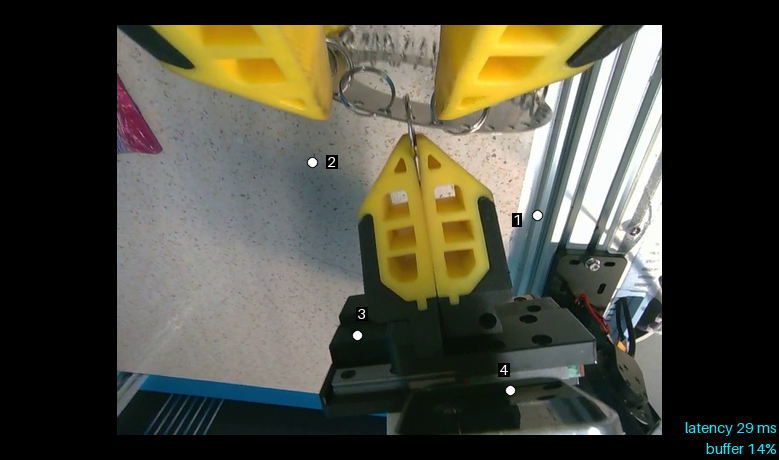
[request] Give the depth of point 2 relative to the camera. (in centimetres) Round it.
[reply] about 34cm
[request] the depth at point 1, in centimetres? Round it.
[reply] about 34cm
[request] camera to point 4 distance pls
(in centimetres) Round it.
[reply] about 11cm
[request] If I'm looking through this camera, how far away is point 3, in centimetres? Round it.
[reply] about 15cm
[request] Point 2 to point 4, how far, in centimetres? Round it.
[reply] about 28cm
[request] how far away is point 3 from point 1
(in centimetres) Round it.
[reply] about 26cm
